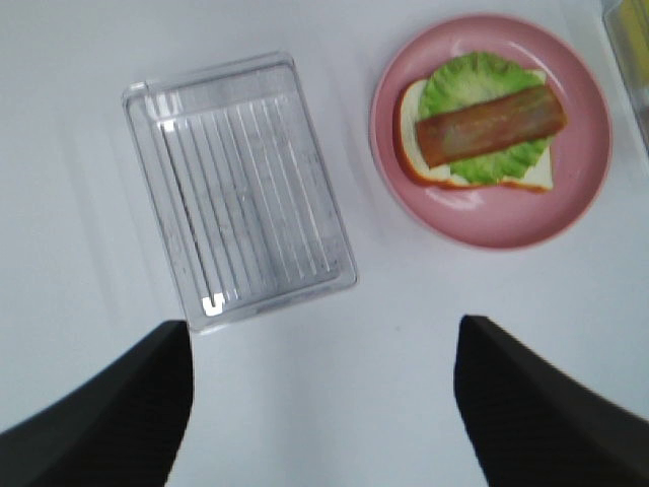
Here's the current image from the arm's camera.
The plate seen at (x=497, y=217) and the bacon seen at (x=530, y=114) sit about 0.090 m from each other.
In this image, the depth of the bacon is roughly 0.418 m.
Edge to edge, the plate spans 0.205 m.
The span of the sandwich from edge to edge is 0.141 m.
